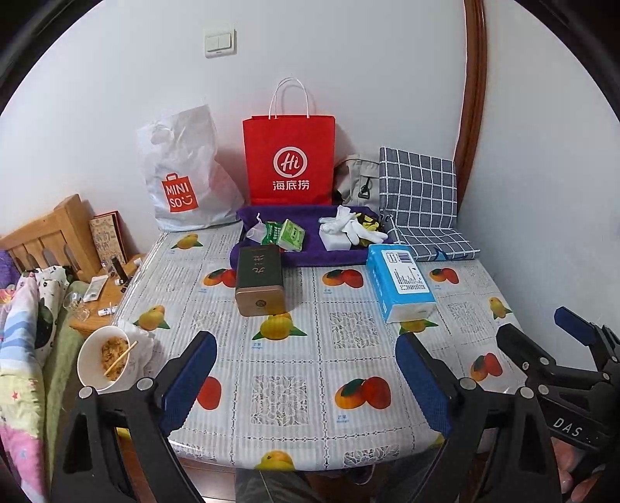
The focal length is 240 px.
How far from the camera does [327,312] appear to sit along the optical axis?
41.7 cm

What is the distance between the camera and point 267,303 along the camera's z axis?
390 mm

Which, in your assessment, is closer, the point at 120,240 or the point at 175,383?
the point at 175,383

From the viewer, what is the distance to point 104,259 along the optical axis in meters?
0.727

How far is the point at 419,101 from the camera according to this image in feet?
1.819

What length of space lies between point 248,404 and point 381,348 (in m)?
0.222

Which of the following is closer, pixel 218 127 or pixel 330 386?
pixel 330 386

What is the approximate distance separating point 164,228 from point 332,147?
509mm

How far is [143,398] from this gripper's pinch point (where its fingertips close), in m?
0.091

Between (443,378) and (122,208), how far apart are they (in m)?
0.996

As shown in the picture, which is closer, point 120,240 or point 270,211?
point 270,211

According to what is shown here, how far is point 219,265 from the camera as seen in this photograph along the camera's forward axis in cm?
49.8

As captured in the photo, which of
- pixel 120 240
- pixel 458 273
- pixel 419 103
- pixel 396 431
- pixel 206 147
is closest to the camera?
pixel 396 431

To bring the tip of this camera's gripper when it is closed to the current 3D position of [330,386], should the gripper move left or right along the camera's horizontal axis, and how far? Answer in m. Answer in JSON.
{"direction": "right", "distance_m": 0.035}

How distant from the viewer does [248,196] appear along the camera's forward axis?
0.670 m

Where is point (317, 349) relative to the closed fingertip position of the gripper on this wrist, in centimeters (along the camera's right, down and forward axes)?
(1.9, 9.1, 22.9)

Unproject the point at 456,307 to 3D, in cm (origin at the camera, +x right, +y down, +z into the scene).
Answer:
(31.2, 7.9, 42.1)

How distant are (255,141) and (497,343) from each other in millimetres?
599

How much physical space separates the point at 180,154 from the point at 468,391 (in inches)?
23.10

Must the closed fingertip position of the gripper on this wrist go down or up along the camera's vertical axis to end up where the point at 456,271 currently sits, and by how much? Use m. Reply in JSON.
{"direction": "up", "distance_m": 0.028}

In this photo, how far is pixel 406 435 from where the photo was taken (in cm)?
25.0

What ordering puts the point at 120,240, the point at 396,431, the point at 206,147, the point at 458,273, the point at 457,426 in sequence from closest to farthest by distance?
the point at 457,426 < the point at 396,431 < the point at 206,147 < the point at 458,273 < the point at 120,240

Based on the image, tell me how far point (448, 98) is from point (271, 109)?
1.931ft

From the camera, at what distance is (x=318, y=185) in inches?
24.02

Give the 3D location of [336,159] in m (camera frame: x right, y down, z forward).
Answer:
(0.094, -0.339, 0.682)

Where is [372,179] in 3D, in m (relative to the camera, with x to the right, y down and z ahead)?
(0.184, -0.246, 0.607)

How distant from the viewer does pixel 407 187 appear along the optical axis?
0.565m
